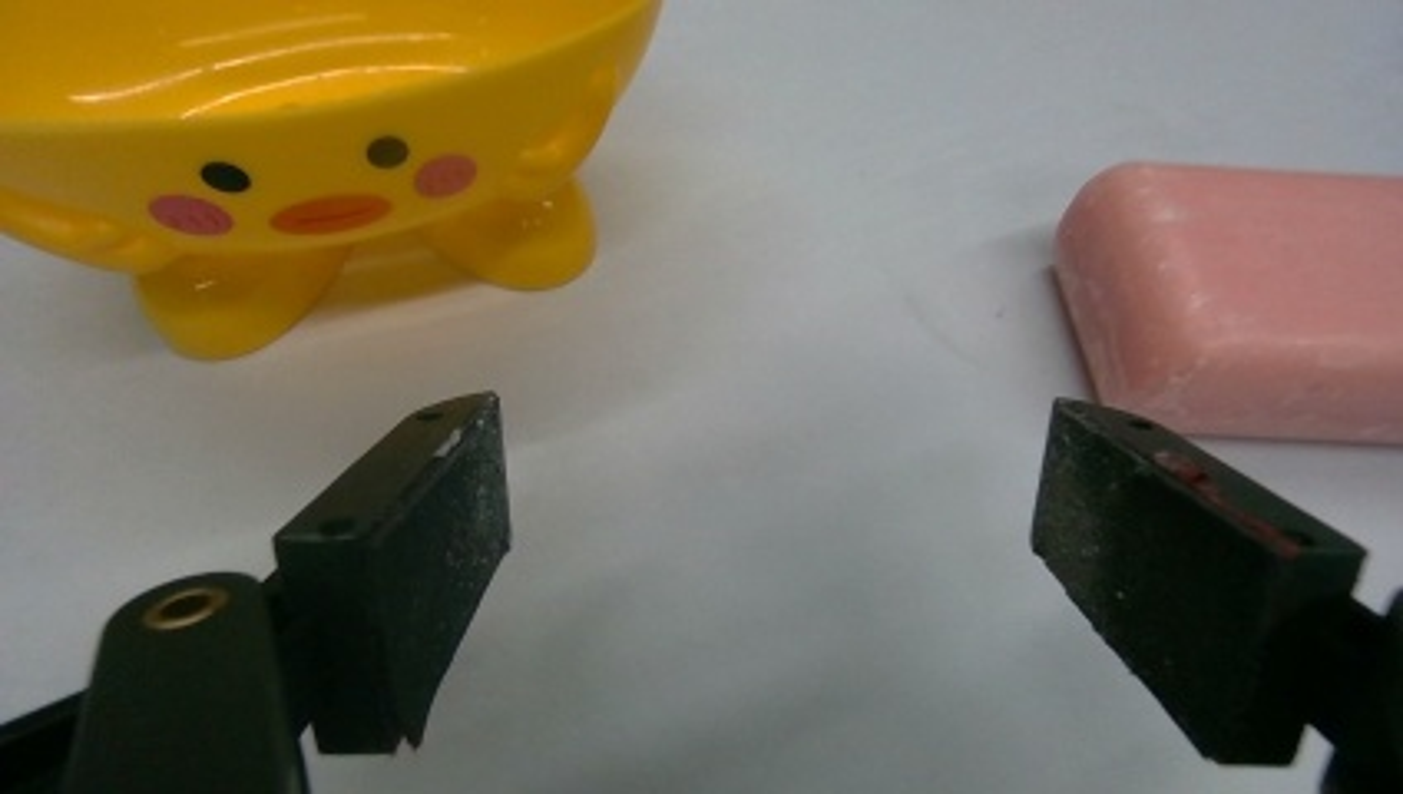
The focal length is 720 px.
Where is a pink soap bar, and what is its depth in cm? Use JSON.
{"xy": [1229, 266], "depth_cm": 12.8}
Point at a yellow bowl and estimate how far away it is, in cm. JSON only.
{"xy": [239, 137], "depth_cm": 9.1}
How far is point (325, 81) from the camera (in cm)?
14.1
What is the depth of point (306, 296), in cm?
14.0
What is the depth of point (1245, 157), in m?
0.191
